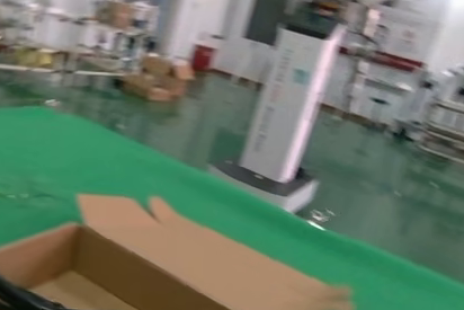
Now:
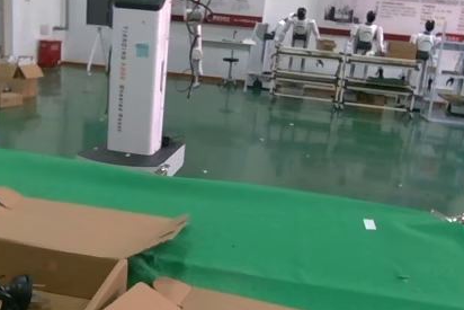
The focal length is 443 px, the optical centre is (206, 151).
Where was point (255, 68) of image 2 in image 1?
[404, 115]
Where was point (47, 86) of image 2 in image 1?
[193, 88]
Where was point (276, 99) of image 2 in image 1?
[420, 153]
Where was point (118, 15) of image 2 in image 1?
[285, 37]
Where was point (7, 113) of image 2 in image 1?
[152, 106]
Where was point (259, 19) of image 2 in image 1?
[420, 65]
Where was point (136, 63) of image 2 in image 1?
[290, 88]
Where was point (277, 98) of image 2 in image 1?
[422, 152]
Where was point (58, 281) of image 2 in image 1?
out of view
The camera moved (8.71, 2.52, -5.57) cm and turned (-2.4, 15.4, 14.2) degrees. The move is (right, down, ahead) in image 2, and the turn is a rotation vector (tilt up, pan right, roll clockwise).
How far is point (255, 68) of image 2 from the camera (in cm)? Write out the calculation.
Same point in image 1: (404, 115)
Lens distortion: small
Corrected for the turn = (404, 115) rotated by (2.4, -15.4, -14.2) degrees = (260, 69)
Parallax in x = 260 − 255 = 5 px, too small to triangulate
Depth ≈ 642.4 cm
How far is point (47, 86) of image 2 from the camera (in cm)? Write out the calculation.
Same point in image 1: (193, 88)
Lens distortion: small
Corrected for the turn = (193, 88) rotated by (2.4, -15.4, -14.2) degrees = (52, 86)
Parallax in x = 52 − 47 = 5 px, too small to triangulate
Depth ≈ 576.7 cm
